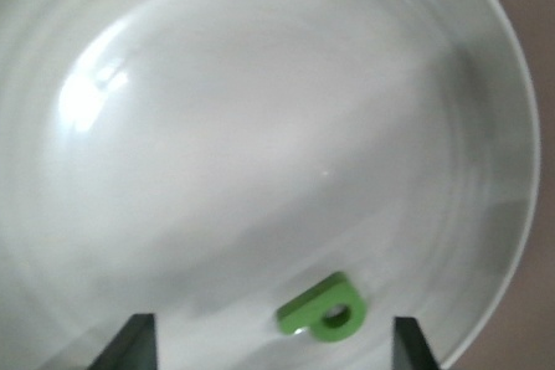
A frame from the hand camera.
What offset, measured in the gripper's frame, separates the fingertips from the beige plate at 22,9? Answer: 2.8 inches to the left, 4.1 inches up, 0.6 inches back.
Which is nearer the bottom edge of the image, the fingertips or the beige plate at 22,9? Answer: The fingertips.
